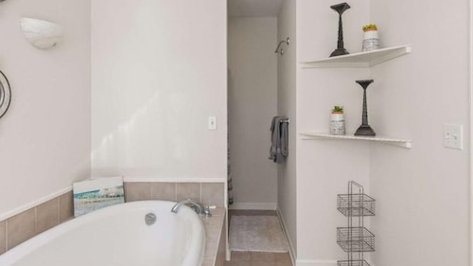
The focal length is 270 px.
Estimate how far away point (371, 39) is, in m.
1.833
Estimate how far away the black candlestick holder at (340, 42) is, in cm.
196.7
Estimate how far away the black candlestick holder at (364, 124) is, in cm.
189.0
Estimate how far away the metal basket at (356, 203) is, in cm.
206.2
